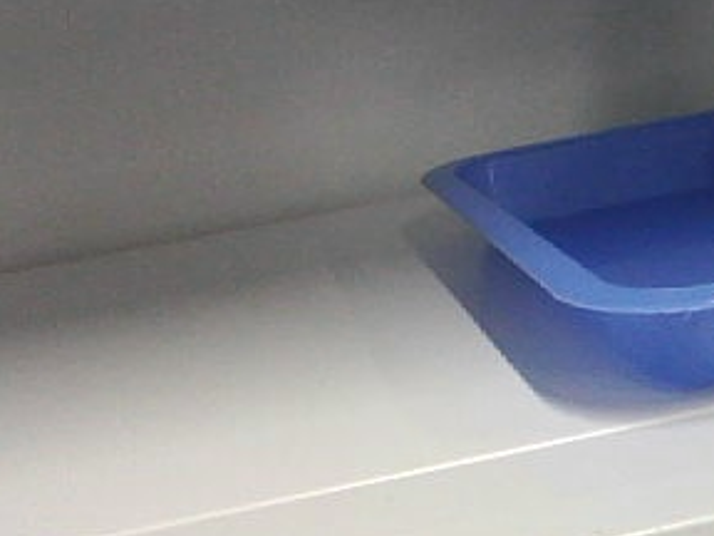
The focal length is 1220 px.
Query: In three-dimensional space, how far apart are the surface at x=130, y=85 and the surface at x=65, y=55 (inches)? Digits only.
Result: 1.3
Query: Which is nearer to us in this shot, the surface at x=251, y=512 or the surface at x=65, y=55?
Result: surface at x=251, y=512
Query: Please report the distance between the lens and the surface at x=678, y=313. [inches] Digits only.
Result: 11.2
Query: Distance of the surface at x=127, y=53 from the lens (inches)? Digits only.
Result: 23.9
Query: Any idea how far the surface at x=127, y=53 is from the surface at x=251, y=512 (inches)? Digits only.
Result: 14.5
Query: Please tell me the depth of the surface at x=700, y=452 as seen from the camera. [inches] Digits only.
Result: 10.9
